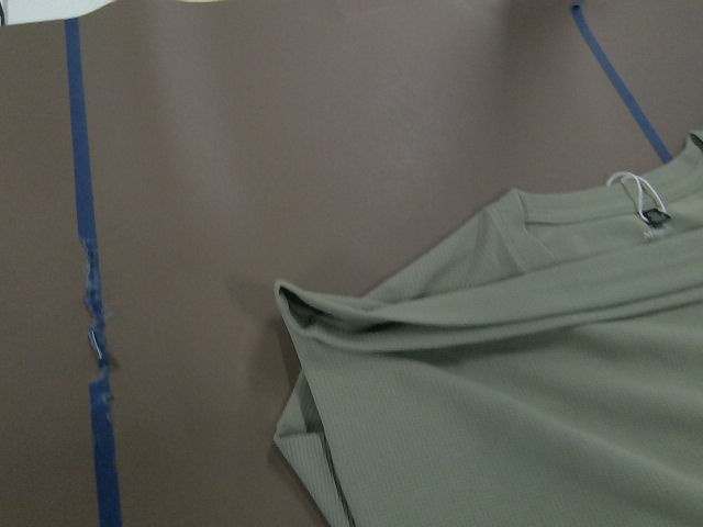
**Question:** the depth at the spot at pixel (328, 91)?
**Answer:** 0.372 metres

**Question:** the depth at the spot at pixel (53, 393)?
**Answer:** 0.265 metres

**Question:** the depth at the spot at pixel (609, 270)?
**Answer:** 0.325 metres

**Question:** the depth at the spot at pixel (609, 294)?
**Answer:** 0.317 metres

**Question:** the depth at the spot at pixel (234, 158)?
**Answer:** 0.339 metres

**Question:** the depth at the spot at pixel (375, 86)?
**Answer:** 0.379 metres

